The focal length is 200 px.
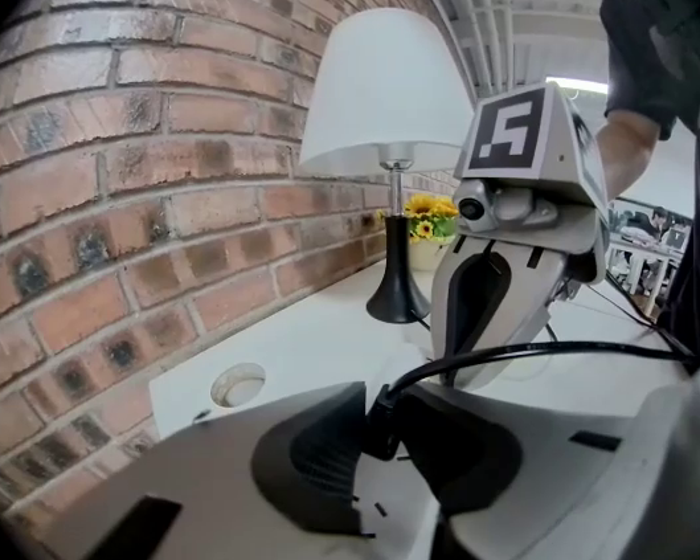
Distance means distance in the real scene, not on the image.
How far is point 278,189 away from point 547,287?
323mm

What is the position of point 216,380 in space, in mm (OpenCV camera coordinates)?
(-144, 105, 182)

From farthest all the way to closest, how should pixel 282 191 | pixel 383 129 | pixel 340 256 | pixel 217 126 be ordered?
1. pixel 340 256
2. pixel 282 191
3. pixel 217 126
4. pixel 383 129

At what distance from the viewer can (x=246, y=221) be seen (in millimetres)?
253

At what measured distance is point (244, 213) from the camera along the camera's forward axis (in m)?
0.248

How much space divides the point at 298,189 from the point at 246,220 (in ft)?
0.328

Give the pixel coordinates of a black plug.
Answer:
[379, 424]

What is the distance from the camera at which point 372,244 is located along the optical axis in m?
0.498

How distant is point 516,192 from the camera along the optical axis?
8.8 centimetres

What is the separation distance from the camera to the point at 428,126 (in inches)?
4.65

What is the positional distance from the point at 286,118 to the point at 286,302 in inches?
11.46

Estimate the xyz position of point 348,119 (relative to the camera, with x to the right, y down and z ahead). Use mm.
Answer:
(-4, -122, 129)

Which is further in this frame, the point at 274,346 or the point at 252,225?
the point at 252,225

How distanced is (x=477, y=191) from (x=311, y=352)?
216 mm

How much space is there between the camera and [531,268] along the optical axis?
8.3 cm

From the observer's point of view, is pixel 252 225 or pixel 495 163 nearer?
pixel 495 163

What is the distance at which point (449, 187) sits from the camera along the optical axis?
1.051m

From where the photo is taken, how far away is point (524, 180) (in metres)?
0.074
